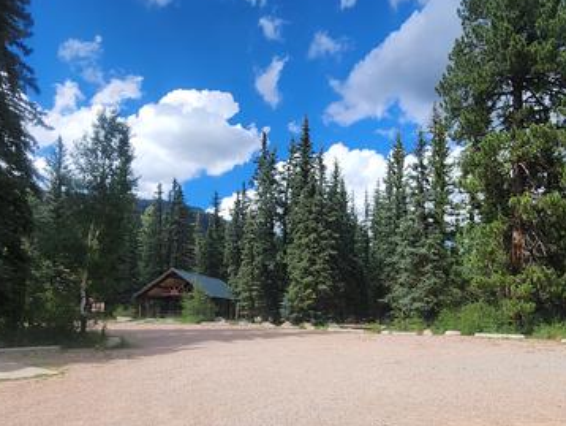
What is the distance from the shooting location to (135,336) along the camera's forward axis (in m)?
21.6

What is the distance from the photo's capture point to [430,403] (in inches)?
235

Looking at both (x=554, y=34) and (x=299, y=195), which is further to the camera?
(x=299, y=195)

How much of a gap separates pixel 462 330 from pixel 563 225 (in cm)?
649

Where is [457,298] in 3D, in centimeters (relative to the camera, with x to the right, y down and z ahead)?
(1069, 525, 2389)

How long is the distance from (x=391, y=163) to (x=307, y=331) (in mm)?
26818

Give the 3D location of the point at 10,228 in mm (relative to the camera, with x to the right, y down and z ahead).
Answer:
(-8856, 778, 15290)

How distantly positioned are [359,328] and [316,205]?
35.9 feet

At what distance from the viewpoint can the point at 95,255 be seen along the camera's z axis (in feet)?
55.4

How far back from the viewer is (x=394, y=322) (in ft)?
84.6

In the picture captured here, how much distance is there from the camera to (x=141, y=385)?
26.2 ft

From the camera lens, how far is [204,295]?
39494 millimetres

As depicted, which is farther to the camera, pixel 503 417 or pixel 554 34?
pixel 554 34

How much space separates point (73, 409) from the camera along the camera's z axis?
6.32 meters

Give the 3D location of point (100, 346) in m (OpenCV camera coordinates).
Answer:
(-6.30, 4.84, 15.09)

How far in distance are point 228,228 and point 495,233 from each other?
1514 inches

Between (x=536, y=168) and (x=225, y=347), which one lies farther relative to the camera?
(x=536, y=168)

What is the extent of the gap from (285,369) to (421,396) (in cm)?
399

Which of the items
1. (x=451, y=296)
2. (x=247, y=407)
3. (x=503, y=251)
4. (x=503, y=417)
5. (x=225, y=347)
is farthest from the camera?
(x=451, y=296)

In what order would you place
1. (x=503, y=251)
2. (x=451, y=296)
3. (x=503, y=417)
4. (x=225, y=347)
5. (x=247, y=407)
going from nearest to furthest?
(x=503, y=417) → (x=247, y=407) → (x=225, y=347) → (x=503, y=251) → (x=451, y=296)

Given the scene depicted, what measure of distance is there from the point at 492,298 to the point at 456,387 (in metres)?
13.8

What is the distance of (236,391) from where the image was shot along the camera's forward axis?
284 inches

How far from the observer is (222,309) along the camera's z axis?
1807 inches
